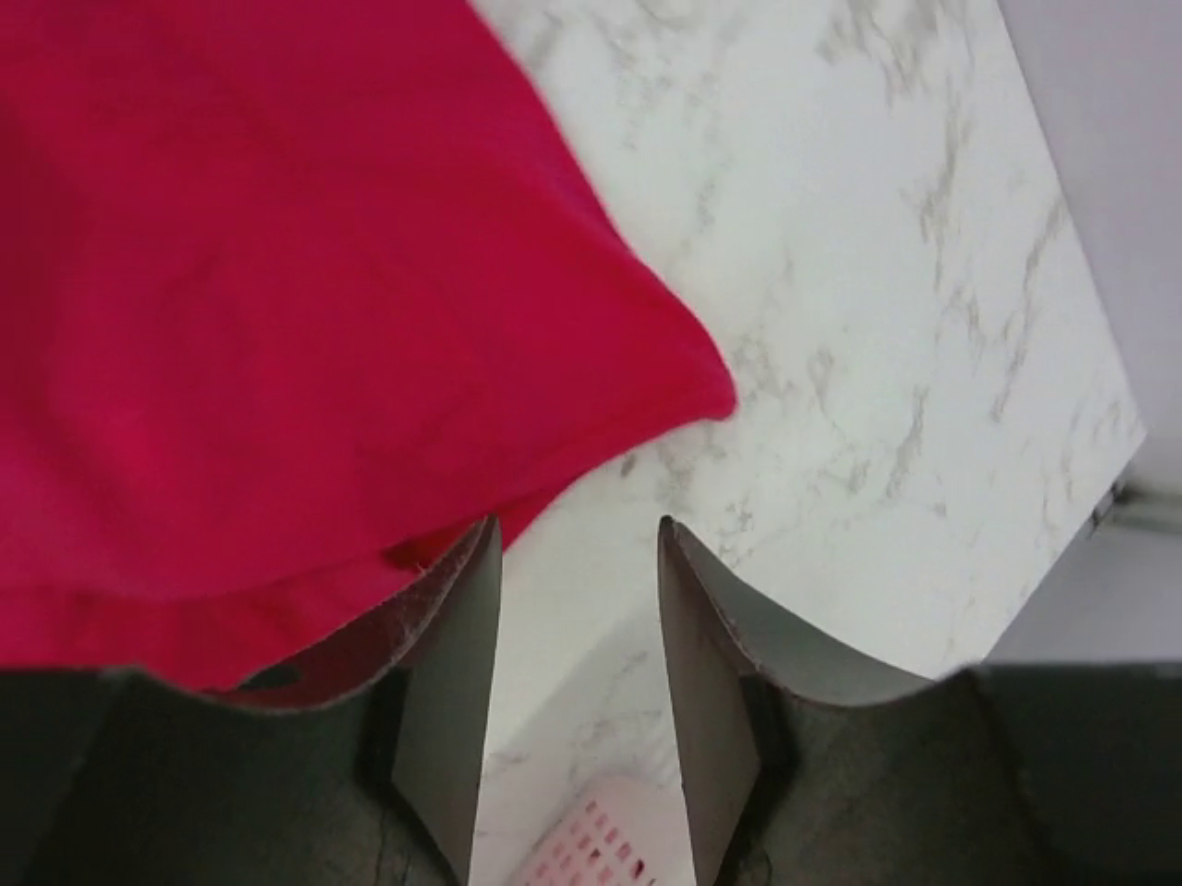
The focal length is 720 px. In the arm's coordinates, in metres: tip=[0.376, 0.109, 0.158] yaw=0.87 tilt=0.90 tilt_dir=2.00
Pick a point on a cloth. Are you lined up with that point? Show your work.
Cloth: pixel (329, 314)
Where the gripper would land, going straight down: (408, 475)
Error right in the picture ≈ -0.026 m
Error up in the picture ≈ 0.058 m
Picture right, in the arm's axes = (cos(yaw), sin(yaw)) = (cos(0.87), sin(0.87)) = (0.645, 0.764)
Picture up, in the arm's axes = (-sin(yaw), cos(yaw)) = (-0.764, 0.645)
Move = error right * picture right + error up * picture up = -0.026 * (0.645, 0.764) + 0.058 * (-0.764, 0.645) = (-0.061, 0.018) m
New position = tip + move = (0.376, 0.109) + (-0.061, 0.018) = (0.315, 0.127) m
Length of the move = sqrt((-0.061)^2 + 0.018^2) = 0.064 m
Lined up (within 0.02 m)? 0.064 >= 0.02, so no
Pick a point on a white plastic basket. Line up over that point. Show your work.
White plastic basket: pixel (621, 835)
Where the gripper would land, going straight down: (408, 475)
Error right in the picture ≈ 0.069 m
Error up in the picture ≈ -0.143 m
Picture right, in the arm's axes = (cos(yaw), sin(yaw)) = (cos(0.87), sin(0.87)) = (0.645, 0.764)
Picture up, in the arm's axes = (-sin(yaw), cos(yaw)) = (-0.764, 0.645)
Move = error right * picture right + error up * picture up = 0.069 * (0.645, 0.764) + (-0.143) * (-0.764, 0.645) = (0.154, -0.040) m
New position = tip + move = (0.376, 0.109) + (0.154, -0.040) = (0.530, 0.069) m
Length of the move = sqrt(0.154^2 + (-0.040)^2) = 0.159 m
Lined up already (within 0.02 m)? 0.159 >= 0.02, so no
